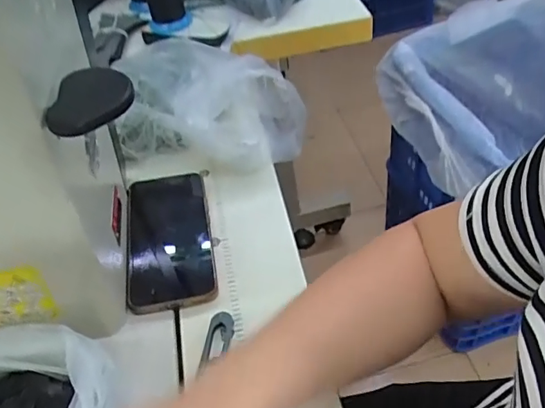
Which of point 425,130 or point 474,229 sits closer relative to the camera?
point 474,229

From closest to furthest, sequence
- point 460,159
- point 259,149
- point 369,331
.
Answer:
point 369,331 → point 259,149 → point 460,159

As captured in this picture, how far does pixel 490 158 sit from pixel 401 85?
26.0cm

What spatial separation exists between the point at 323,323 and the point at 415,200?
926 mm

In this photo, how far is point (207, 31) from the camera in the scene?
706 millimetres

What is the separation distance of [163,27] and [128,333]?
1.500ft

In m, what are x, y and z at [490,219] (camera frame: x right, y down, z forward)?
(0.133, 0.009, 0.294)

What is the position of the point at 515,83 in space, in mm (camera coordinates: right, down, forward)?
(597, -295, 1180)

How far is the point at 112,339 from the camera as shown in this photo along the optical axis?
0.413 m

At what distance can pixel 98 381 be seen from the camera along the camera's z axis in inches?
13.33

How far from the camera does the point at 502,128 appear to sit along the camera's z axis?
1.263 m

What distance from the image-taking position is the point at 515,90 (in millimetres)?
1192

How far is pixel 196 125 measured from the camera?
0.508 meters

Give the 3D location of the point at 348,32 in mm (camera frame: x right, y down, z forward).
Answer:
(110, -247, 708)

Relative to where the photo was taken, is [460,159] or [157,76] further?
[460,159]

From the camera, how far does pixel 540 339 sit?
0.752ft

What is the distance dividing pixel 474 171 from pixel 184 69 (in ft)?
1.608

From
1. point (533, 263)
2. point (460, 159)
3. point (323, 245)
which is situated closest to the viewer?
point (533, 263)

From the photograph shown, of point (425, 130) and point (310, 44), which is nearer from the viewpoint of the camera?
point (310, 44)

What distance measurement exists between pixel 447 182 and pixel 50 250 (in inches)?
26.34

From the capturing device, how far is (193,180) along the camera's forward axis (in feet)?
1.780

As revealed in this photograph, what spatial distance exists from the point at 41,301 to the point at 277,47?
49.2 cm

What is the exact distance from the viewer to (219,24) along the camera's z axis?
27.60 inches
